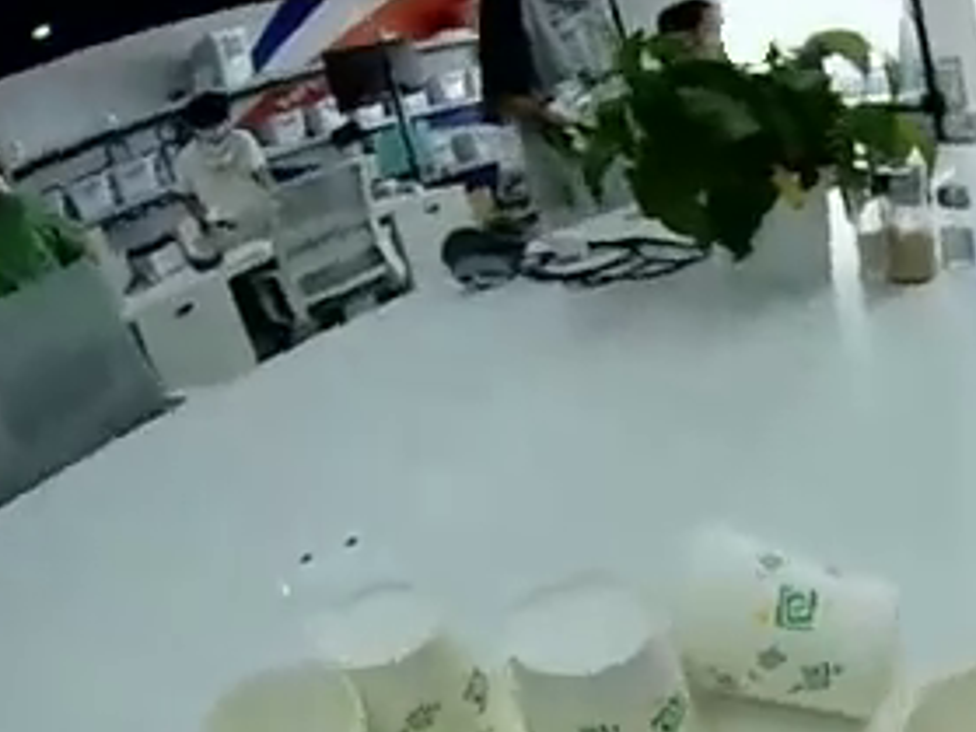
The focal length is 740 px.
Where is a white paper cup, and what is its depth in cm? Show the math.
Position in the image: (599, 677)
Edge pixels: (521, 702), (673, 651)
Size in pixels = sqrt((673 - 521)**2 + (702 - 651)**2) = 160 px
Physical size ~ 5.2 cm
Depth = focal length * physical size / size in pixels = 740 * 5.2 / 160 = 24.1 cm
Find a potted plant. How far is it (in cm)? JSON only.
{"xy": [729, 152], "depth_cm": 67.8}
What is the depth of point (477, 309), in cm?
97.4
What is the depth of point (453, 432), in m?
0.618
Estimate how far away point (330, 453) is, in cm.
64.1
